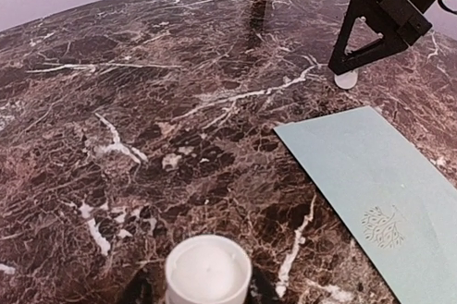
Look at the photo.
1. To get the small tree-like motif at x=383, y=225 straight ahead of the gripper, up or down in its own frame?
Down.
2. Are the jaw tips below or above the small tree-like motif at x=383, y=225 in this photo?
Below.
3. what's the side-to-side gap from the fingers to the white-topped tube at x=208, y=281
Right: 0.2 centimetres.
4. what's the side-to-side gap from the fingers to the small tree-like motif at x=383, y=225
Right: 11.7 centimetres.
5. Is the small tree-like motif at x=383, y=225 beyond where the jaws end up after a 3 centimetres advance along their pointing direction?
Yes.
